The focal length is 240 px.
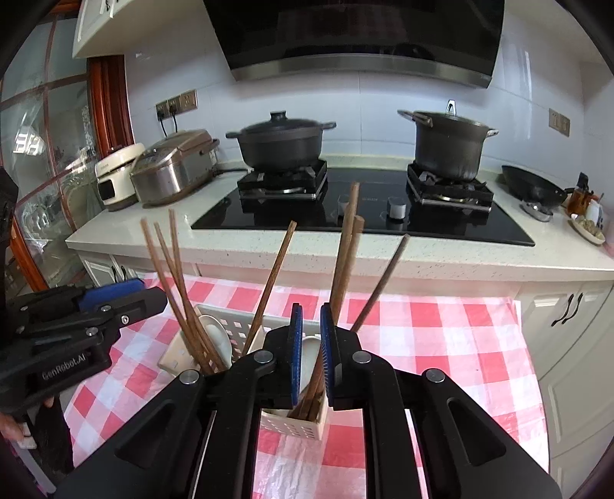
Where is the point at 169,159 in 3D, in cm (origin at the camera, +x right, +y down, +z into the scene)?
(-42.9, -29.0, 60.1)

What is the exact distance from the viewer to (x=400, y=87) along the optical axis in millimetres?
648

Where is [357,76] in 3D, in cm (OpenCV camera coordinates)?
(17.4, -63.2, 65.8)

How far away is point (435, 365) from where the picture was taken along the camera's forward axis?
28.9cm

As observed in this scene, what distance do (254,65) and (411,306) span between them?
84.3 cm

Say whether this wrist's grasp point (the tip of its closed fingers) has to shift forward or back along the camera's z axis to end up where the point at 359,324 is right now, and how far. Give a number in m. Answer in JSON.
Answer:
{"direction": "forward", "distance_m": 0.043}

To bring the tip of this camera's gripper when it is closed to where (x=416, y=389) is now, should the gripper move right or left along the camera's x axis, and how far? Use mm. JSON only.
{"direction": "right", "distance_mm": 36}

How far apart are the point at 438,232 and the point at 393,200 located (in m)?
0.110

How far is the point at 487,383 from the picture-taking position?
0.781ft

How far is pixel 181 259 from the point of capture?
459mm

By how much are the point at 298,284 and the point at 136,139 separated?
1250mm

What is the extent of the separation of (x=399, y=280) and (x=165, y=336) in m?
0.442

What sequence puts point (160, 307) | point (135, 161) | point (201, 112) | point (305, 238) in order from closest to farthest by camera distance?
point (160, 307), point (305, 238), point (135, 161), point (201, 112)

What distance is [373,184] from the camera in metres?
0.635

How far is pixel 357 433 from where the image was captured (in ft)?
0.742

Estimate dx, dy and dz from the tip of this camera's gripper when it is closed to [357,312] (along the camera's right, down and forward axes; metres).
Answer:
(0.084, 0.066, 0.267)

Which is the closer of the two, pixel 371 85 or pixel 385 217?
pixel 385 217

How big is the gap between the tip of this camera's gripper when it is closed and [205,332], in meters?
0.148

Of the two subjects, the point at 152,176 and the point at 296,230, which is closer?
the point at 296,230

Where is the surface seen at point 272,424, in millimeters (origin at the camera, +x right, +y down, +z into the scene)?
(-37, 178, 198)

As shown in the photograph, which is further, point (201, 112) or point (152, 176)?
point (201, 112)

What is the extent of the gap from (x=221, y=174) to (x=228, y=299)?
25.40 inches

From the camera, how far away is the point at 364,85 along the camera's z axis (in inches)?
26.53

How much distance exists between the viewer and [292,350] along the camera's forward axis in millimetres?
84

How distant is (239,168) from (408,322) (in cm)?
86.4

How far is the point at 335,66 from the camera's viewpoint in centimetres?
58.9

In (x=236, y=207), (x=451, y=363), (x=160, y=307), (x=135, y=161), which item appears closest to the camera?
(x=160, y=307)
